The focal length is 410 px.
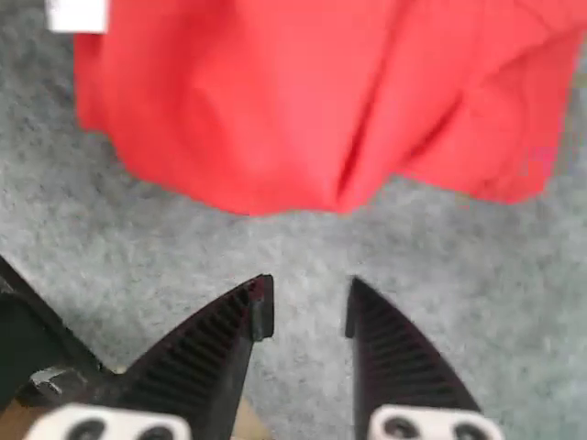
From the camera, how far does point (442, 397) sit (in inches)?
3.21

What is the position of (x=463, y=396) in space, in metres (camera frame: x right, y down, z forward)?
(0.032, 0.035, 0.081)

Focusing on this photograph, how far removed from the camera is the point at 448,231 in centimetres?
17.6

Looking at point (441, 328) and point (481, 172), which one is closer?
point (481, 172)

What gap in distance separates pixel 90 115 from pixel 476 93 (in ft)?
0.46

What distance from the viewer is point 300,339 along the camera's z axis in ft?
0.67

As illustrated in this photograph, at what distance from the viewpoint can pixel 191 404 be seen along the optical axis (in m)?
0.08

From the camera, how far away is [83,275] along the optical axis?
0.619 feet

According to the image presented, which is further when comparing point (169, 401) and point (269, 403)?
point (269, 403)

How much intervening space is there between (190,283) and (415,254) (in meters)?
0.10

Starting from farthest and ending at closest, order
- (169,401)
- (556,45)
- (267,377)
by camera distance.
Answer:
1. (267,377)
2. (556,45)
3. (169,401)

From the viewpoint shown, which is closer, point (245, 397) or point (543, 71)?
point (543, 71)

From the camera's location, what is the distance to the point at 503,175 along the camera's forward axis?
16.1cm

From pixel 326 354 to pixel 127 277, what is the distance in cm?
10.2

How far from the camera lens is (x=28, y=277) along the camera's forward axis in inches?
7.46

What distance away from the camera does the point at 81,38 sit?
141mm

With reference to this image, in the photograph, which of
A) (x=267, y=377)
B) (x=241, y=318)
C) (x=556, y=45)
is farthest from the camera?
(x=267, y=377)

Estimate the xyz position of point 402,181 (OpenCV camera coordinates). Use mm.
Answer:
(40, -15, 166)

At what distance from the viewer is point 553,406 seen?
0.22 metres

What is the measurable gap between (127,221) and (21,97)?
6.0cm

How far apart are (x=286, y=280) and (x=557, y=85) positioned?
13.1 cm

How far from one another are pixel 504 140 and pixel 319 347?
12.5 centimetres

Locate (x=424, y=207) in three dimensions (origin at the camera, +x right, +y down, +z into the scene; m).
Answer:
(0.050, -0.005, 0.171)
